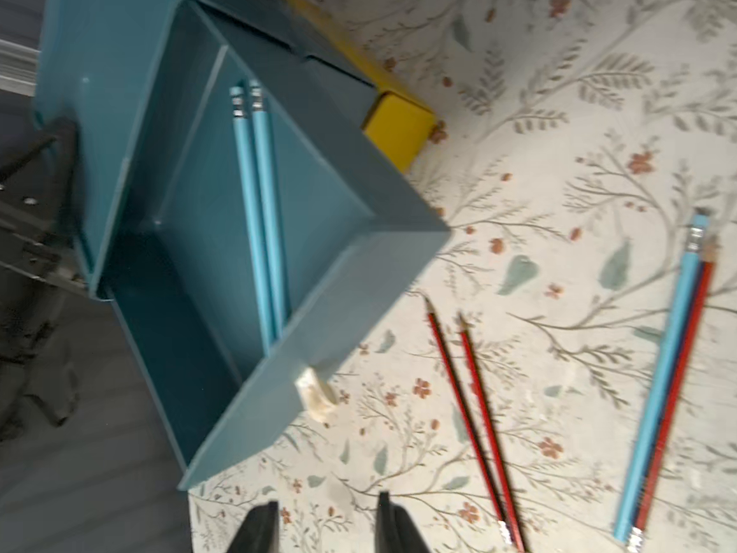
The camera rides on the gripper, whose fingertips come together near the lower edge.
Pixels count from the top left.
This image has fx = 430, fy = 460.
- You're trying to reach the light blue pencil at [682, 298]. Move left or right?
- right
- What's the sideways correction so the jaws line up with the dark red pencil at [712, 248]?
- right 20.7 centimetres
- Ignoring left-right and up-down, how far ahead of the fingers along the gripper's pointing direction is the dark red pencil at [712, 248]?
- 15.7 centimetres
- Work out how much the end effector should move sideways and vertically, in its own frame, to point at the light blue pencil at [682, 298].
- right 19.7 centimetres, then down 2.6 centimetres
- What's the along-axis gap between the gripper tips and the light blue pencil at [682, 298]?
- 15.1 centimetres
